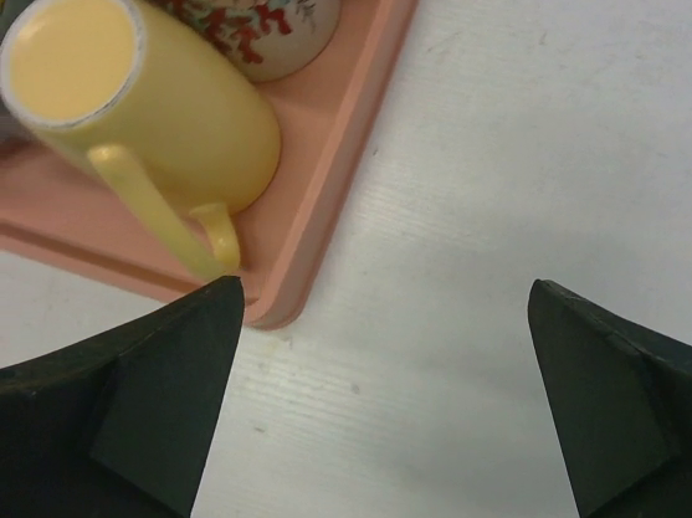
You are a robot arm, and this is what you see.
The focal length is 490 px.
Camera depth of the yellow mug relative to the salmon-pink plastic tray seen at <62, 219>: closer.
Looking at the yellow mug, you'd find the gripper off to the right in this shot.
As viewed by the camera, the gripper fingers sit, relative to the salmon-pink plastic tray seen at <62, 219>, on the right.
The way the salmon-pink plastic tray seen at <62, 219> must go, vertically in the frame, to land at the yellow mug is up.
